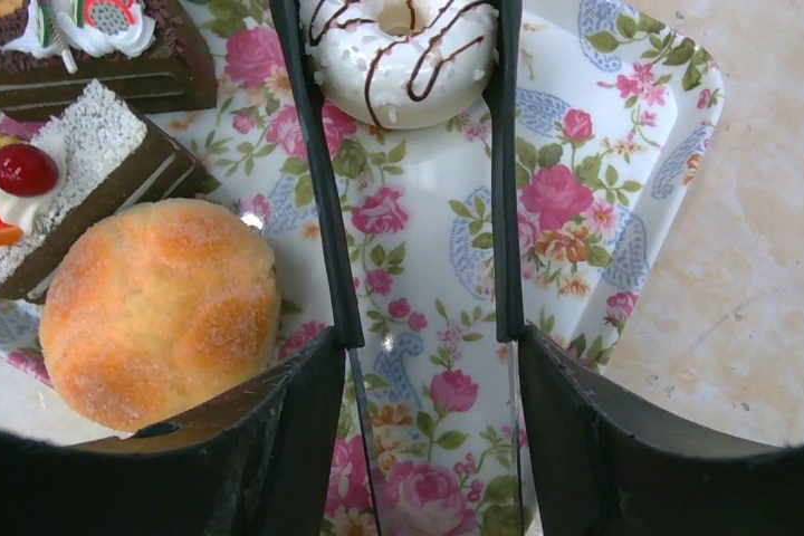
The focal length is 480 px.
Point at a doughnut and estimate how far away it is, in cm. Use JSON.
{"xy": [404, 56], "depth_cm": 14.5}
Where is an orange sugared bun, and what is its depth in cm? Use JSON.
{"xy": [164, 302], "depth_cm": 12.6}
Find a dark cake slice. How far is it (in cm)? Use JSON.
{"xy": [131, 168], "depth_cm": 13.8}
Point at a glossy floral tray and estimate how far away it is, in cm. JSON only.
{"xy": [621, 105], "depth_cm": 18.9}
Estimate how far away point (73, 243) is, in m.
0.139
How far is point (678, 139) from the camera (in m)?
0.182
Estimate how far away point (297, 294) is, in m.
0.165
